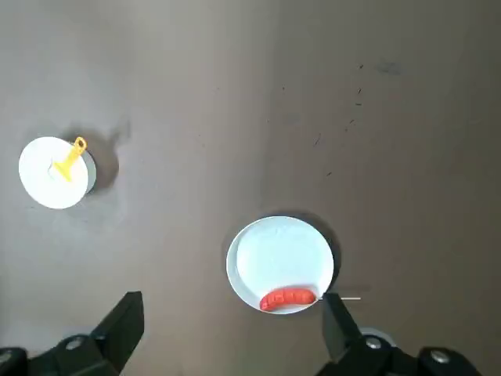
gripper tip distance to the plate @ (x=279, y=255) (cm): 38
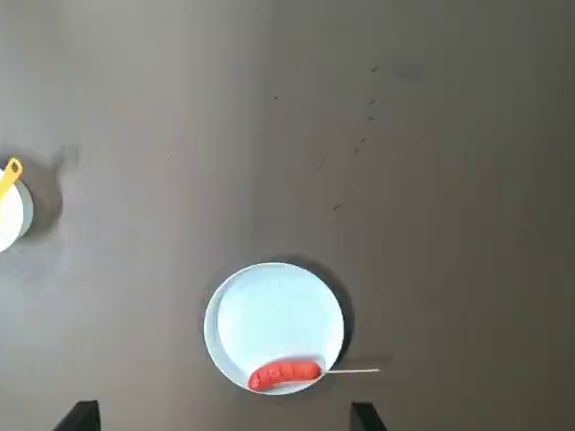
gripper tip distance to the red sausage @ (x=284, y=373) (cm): 41
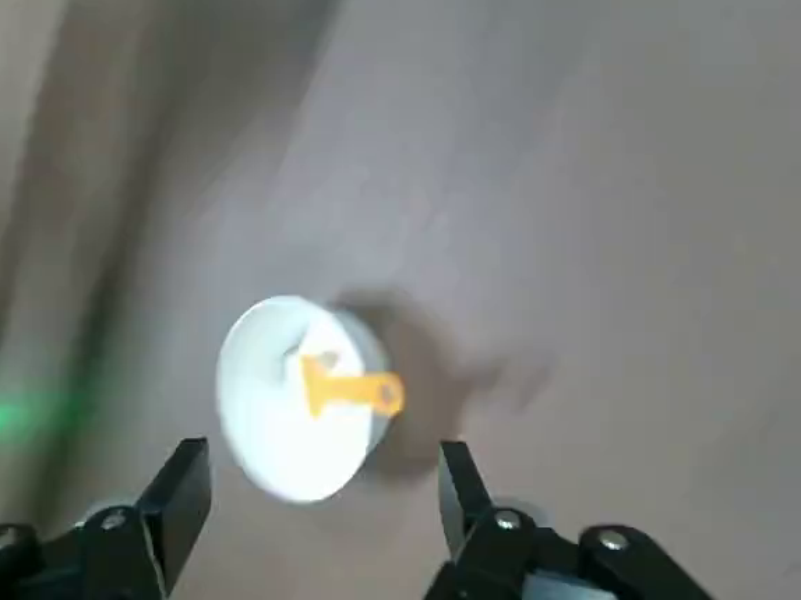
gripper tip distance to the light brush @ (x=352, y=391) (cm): 14
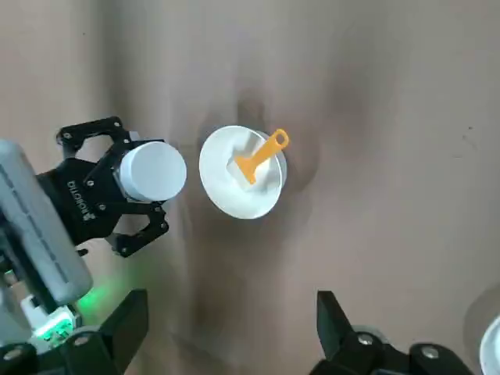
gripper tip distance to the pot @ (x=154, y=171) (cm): 15
